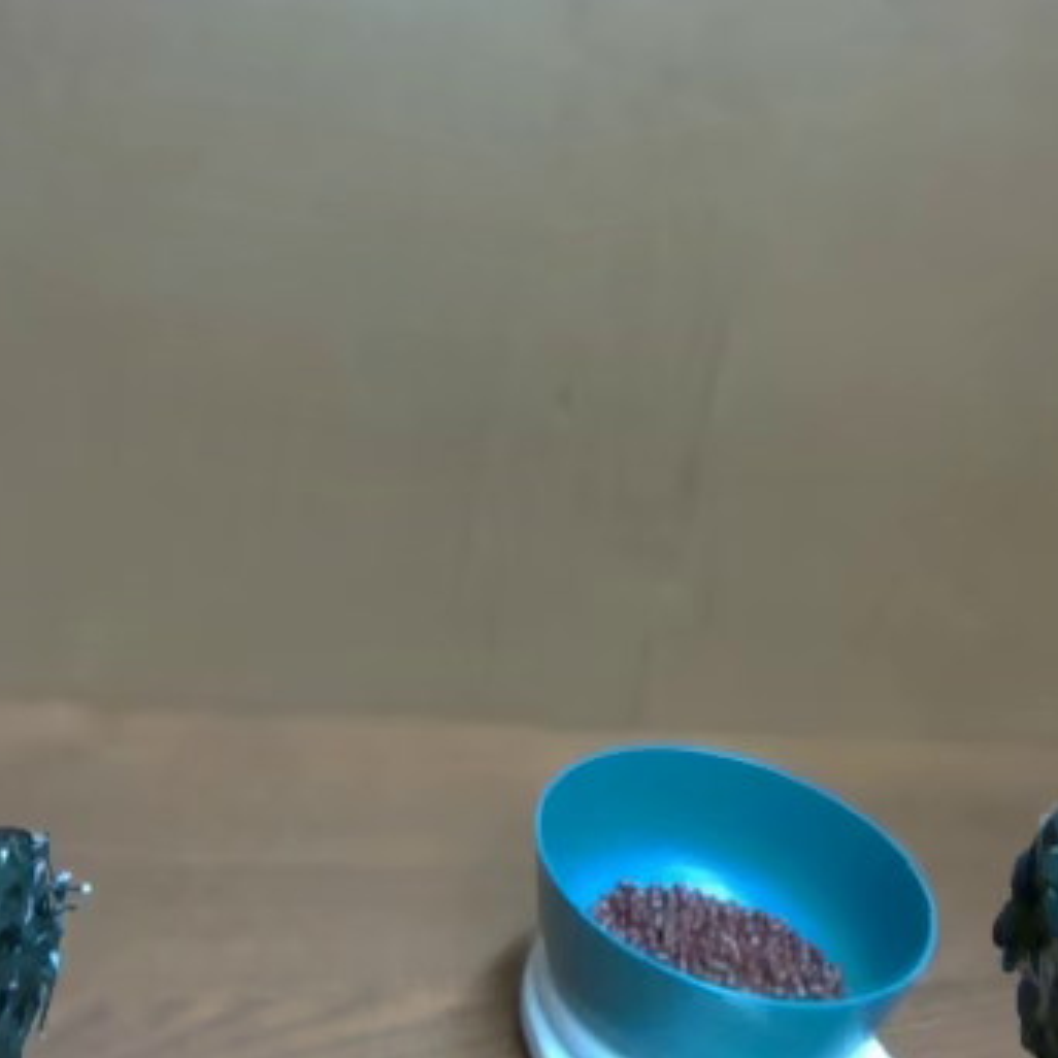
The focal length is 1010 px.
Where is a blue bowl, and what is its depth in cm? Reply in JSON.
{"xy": [657, 812], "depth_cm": 49.6}
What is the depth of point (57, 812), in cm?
52.9
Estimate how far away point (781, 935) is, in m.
0.462
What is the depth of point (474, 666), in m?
0.694
